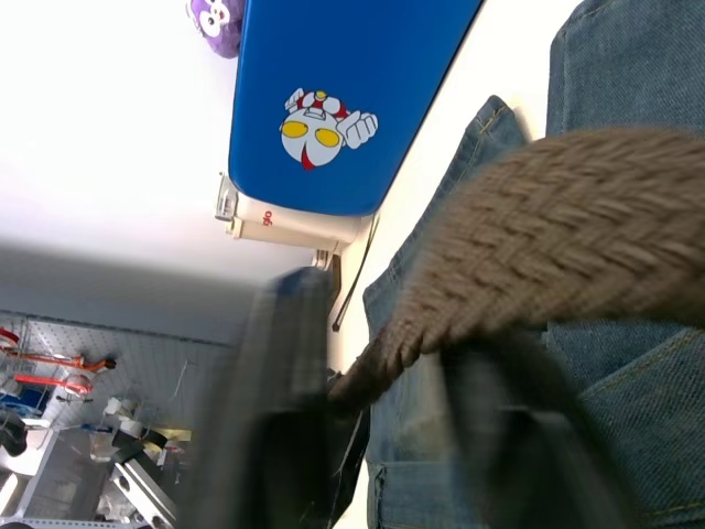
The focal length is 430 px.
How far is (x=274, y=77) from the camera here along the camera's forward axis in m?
0.457

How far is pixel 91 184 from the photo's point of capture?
820 millimetres

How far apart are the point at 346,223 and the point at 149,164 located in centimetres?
39.1

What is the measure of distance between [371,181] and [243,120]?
17.5 centimetres

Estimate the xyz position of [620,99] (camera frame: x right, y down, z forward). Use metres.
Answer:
(0.133, -0.079, 0.208)

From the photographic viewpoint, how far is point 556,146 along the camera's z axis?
66mm

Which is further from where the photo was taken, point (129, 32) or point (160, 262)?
point (160, 262)

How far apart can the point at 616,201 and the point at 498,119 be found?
28.1 cm

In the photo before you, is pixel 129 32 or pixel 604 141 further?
pixel 129 32

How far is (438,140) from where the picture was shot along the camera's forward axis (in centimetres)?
44.0

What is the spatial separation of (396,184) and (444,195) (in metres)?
0.179

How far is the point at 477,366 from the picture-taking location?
0.213 feet

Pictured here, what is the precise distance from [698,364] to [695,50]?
13.0 cm

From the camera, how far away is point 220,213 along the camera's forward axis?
2.154 feet

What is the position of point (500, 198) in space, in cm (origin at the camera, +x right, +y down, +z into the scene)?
(2.3, -0.9, 6.6)

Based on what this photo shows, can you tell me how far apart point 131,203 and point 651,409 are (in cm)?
90.4

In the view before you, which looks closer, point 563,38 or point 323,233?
point 563,38

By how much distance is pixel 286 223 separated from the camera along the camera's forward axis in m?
0.684

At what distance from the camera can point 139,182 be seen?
81.4cm

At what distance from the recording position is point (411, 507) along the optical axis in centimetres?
32.0

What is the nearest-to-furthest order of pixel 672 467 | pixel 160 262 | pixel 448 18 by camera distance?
1. pixel 672 467
2. pixel 448 18
3. pixel 160 262

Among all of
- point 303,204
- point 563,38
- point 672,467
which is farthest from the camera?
point 303,204

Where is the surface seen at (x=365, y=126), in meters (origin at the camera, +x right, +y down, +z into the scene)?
(0.017, -0.156, 0.501)
